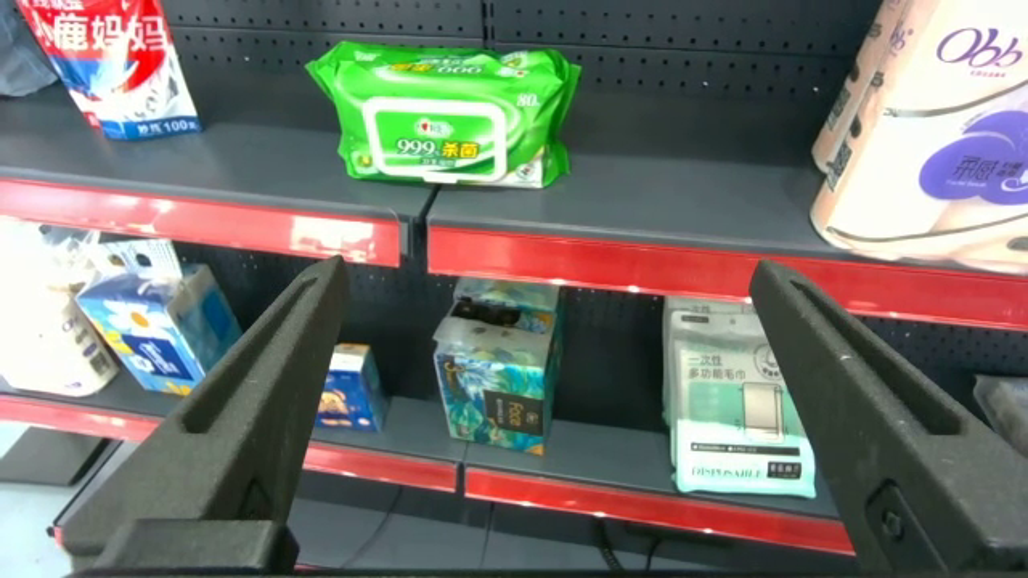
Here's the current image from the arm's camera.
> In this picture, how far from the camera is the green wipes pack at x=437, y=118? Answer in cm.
Roughly 41.6 cm.
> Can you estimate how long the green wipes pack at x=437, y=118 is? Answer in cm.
It's 18.3 cm long.
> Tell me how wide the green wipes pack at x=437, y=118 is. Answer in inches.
Looks like 4.4 in.
